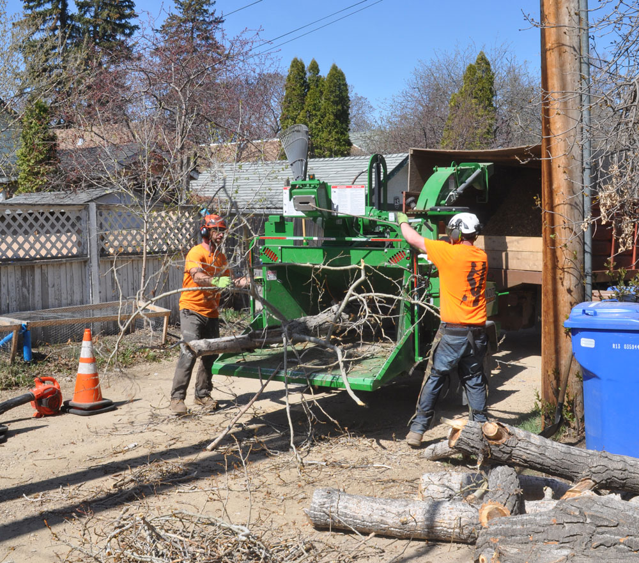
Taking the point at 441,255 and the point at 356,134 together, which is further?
the point at 356,134

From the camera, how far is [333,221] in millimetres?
6500

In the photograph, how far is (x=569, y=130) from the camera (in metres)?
5.31

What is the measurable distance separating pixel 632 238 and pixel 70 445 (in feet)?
20.7

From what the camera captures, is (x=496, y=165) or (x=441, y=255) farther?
(x=496, y=165)

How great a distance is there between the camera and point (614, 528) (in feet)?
10.7

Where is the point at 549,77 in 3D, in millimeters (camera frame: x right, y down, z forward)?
(1916, -1698, 5461)

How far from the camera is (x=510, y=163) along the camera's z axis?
9.05 m

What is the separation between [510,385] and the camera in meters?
7.61

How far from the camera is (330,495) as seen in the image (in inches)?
157

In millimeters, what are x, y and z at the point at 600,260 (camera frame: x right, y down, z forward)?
(3439, -262, 8039)

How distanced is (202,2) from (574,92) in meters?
28.0

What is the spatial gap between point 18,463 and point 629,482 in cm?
444

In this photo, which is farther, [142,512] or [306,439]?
[306,439]

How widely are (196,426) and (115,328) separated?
4292 mm

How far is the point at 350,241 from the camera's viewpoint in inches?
266

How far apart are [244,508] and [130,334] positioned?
235 inches

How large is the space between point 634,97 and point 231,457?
4.43 meters

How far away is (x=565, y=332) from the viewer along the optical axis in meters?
5.54

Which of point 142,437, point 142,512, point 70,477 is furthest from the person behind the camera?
point 142,437

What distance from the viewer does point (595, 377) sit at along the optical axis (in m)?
4.83

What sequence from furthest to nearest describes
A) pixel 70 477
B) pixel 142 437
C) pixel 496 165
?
pixel 496 165 > pixel 142 437 > pixel 70 477

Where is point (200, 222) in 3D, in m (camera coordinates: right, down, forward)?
(-2.06, -1.02, 11.36)
